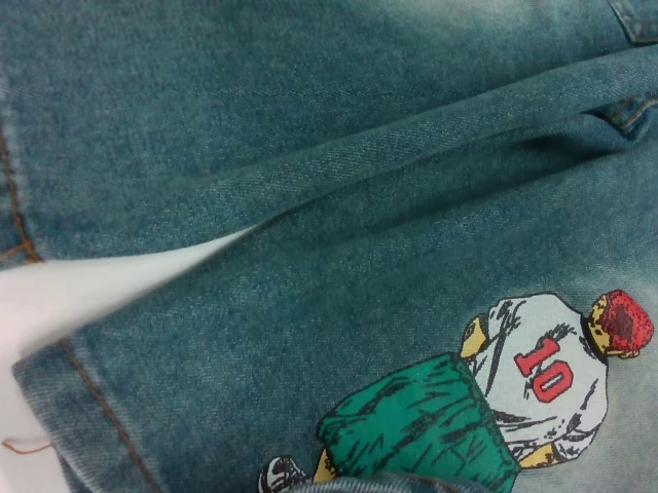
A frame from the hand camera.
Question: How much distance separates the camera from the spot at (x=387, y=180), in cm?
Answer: Close to 22.3 cm.

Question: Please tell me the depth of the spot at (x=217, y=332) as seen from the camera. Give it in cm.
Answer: 18.7 cm or so.

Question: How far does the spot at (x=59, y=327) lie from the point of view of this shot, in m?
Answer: Roughly 0.176 m from the viewpoint.

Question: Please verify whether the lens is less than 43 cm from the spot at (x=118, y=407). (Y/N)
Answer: Y

